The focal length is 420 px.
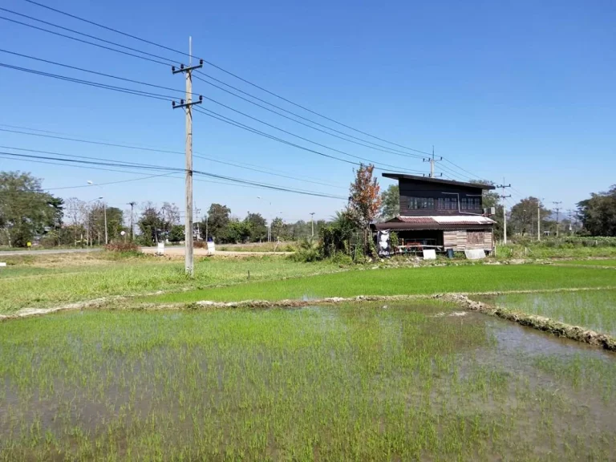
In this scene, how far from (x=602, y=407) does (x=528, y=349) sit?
2895 mm

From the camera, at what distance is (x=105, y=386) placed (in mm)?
6496

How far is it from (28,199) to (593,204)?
79.3 m

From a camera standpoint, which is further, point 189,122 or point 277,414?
point 189,122

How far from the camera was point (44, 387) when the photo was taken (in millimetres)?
6504

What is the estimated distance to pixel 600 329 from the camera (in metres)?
9.54

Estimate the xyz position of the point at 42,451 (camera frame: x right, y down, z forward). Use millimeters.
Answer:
(-2823, 2344, 4520)

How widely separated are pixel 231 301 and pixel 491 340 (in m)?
8.55

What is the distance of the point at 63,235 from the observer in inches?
2297

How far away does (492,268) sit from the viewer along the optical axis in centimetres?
2536

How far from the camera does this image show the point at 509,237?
60.4 m

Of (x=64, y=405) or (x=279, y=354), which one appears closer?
(x=64, y=405)

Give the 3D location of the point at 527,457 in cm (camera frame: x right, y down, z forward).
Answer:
(213, 220, 411)

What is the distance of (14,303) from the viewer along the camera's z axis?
1391cm

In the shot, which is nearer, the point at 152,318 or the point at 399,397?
the point at 399,397

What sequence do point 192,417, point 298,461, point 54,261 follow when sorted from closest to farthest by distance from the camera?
point 298,461
point 192,417
point 54,261

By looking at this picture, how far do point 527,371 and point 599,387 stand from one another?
979 millimetres

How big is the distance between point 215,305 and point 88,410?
8106 mm

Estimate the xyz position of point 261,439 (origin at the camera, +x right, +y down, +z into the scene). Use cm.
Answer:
(-51, 226, 459)

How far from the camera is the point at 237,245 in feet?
198

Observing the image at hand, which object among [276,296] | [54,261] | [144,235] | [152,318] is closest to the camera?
[152,318]

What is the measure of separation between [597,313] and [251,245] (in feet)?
150

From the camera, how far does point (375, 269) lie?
88.1ft
